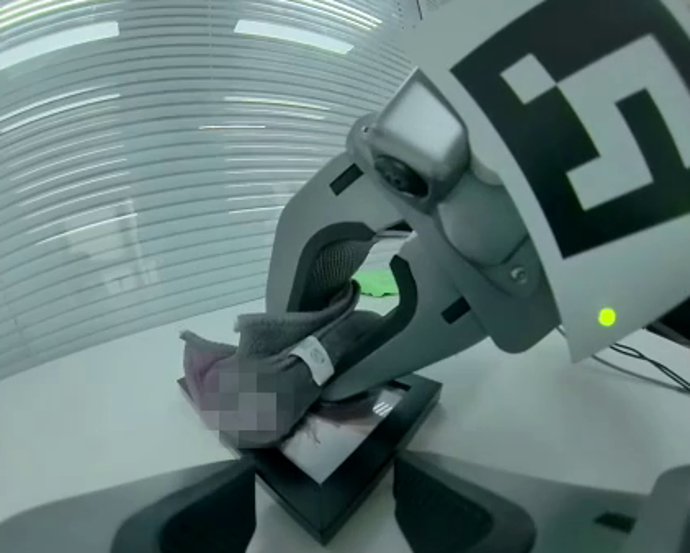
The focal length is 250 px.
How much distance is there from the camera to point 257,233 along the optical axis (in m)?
0.420

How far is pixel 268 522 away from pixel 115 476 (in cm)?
10.2

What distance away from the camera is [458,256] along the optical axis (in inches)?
4.09

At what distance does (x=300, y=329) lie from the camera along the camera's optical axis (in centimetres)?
12.5

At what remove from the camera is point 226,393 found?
10.4 cm

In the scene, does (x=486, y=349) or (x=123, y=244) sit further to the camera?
(x=123, y=244)

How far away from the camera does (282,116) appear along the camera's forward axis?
40.3 cm

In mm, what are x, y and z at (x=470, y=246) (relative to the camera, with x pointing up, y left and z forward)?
(13, -48, 91)

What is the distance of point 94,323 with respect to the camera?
26.4 cm

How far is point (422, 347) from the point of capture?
0.115m

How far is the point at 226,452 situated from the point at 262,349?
0.229 feet

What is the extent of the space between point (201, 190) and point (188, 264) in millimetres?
119

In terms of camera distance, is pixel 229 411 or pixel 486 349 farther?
pixel 486 349

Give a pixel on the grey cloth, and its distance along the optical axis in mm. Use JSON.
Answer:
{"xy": [272, 362], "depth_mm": 109}

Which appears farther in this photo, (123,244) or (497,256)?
(123,244)

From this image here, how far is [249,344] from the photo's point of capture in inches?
4.25

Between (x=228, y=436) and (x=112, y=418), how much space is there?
128 millimetres

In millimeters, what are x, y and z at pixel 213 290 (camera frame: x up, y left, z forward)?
(-17, 224, 385)
